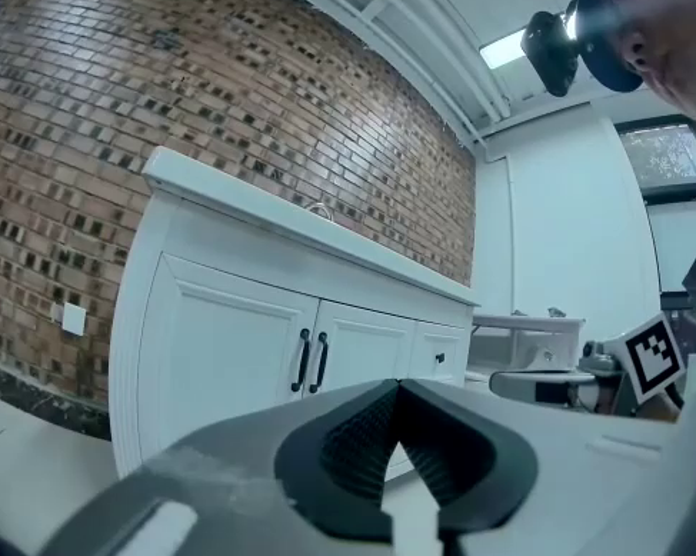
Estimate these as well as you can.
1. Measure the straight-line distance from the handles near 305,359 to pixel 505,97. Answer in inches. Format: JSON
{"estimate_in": 104.3}
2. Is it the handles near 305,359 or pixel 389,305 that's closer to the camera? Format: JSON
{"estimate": "handles near 305,359"}
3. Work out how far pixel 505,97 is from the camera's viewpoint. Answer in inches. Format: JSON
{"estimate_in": 53.1}
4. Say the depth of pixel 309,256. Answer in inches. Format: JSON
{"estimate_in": 17.4}
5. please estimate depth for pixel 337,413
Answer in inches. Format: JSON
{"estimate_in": 2.9}
